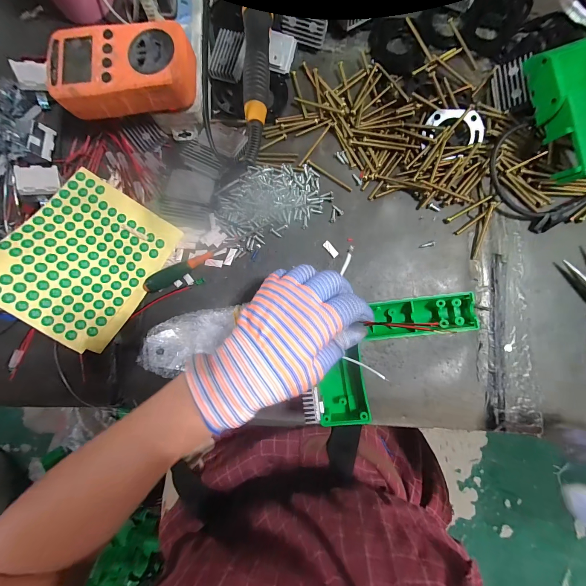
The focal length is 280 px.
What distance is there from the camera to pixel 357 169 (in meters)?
0.293

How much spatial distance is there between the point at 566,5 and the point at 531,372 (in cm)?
36.3

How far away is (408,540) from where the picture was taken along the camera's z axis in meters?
0.180

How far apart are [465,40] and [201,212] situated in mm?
335

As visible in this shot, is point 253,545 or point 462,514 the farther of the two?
point 462,514

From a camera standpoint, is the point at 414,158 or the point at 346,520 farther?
the point at 414,158

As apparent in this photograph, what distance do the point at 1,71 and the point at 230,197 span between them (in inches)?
12.07

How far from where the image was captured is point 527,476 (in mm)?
967

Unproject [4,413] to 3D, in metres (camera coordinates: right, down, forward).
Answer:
(-1.210, 0.504, 1.163)

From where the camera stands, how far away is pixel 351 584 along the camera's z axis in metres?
0.164

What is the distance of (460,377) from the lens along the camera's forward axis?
27.3 centimetres

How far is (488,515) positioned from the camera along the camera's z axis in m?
0.969

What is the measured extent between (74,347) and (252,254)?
19.2cm

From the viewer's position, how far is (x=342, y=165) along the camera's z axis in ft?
0.963

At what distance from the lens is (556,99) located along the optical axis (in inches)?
9.48

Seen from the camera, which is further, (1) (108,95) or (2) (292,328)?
(1) (108,95)

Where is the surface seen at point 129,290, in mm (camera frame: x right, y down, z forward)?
(-172, -2, 290)

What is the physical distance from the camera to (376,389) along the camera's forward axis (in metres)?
0.276

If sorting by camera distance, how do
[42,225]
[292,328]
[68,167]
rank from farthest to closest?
[68,167]
[42,225]
[292,328]

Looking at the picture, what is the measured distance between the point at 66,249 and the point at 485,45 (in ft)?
1.605

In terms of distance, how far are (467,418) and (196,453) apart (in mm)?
343

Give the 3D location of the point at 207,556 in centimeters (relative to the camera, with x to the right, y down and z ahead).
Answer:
(-5.9, 18.1, 19.1)

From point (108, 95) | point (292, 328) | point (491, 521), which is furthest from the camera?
point (491, 521)
